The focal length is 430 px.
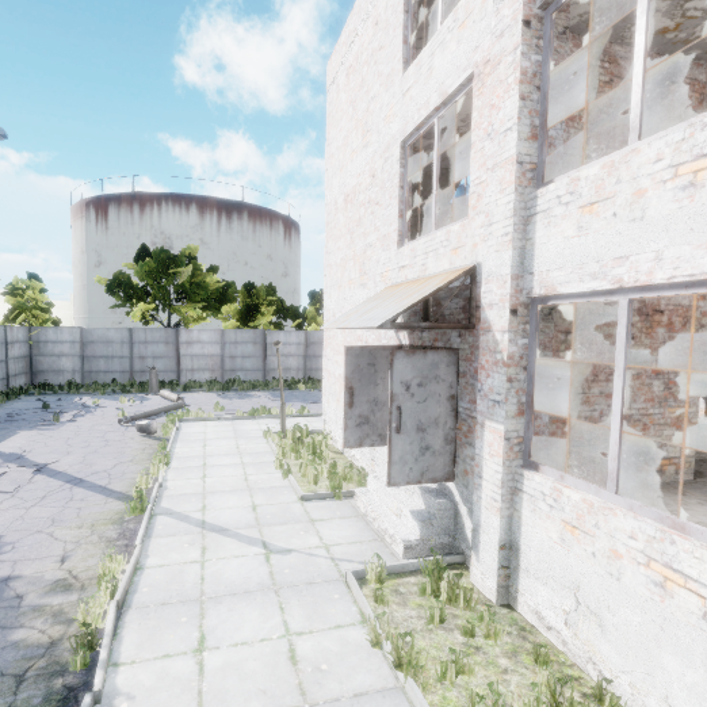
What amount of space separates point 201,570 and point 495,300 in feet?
19.0

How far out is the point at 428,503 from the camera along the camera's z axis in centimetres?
742

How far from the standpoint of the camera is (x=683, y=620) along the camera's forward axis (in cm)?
387

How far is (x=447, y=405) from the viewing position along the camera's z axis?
7117 mm

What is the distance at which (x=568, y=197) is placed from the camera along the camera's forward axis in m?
5.10

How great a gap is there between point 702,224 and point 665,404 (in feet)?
15.5

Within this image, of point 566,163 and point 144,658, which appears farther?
point 566,163

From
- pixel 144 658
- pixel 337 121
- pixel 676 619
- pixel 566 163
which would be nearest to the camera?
pixel 676 619

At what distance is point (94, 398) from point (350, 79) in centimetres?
1916

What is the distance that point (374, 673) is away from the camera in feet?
15.0

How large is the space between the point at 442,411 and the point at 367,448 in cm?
432

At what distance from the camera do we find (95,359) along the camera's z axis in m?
26.6

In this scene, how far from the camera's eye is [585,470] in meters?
7.04

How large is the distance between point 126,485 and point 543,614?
28.7 feet

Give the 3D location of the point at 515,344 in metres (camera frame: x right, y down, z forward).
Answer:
(2.06, -0.10, 5.76)

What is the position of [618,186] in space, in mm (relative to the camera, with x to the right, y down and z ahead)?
(2589, -1640, 4516)

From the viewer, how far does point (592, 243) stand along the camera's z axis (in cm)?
479

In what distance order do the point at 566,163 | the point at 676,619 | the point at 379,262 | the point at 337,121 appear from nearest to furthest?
the point at 676,619, the point at 566,163, the point at 379,262, the point at 337,121

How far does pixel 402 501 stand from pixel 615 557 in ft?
12.5

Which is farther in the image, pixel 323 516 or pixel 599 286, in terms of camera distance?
pixel 323 516

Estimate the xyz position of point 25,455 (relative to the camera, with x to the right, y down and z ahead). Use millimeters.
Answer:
(-9385, 2926, 11651)

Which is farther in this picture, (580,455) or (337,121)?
(337,121)

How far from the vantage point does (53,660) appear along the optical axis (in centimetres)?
444
